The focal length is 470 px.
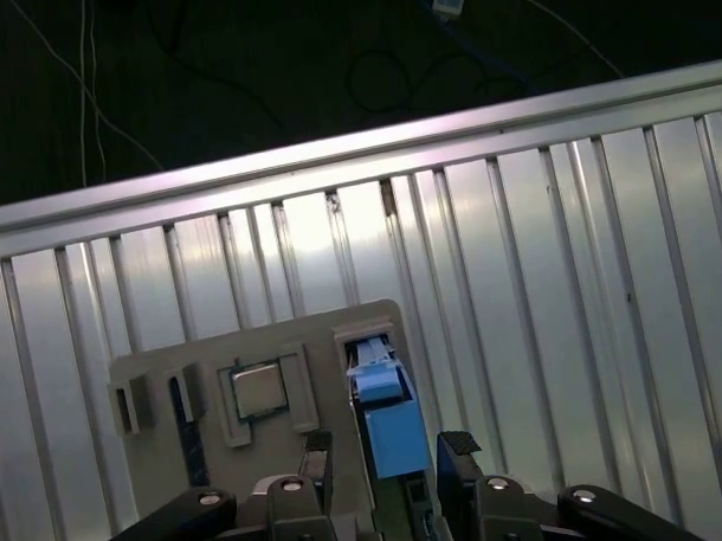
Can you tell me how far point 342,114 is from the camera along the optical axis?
118.5 cm

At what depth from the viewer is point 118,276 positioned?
33.8cm

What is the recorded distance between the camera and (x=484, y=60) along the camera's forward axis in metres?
1.20

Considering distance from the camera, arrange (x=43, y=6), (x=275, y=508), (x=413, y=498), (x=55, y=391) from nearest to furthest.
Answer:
1. (x=275, y=508)
2. (x=413, y=498)
3. (x=55, y=391)
4. (x=43, y=6)

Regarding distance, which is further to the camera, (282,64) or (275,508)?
(282,64)

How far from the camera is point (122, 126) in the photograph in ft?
3.84

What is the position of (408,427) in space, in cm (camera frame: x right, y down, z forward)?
(1.8, 6.0, 18.0)

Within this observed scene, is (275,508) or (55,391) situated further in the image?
(55,391)

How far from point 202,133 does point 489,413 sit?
1.06 meters

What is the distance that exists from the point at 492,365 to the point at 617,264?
0.391 feet

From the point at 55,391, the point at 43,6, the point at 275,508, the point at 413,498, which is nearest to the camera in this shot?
the point at 275,508

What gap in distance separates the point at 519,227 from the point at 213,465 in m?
0.28

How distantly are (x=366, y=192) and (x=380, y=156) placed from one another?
0.03m

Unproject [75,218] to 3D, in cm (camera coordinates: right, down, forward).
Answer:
(-21.1, -3.8, 34.3)

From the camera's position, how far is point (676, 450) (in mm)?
342

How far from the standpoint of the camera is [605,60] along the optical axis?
1.21m

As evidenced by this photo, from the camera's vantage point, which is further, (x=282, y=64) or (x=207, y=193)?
(x=282, y=64)

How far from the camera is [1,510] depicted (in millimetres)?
330

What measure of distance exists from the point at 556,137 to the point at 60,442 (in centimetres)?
42.2

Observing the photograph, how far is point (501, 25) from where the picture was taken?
120.2cm

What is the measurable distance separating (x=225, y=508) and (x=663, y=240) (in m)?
0.36

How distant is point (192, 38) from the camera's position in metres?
1.17

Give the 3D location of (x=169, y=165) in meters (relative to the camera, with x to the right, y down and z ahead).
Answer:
(-0.480, -0.264, 1.172)
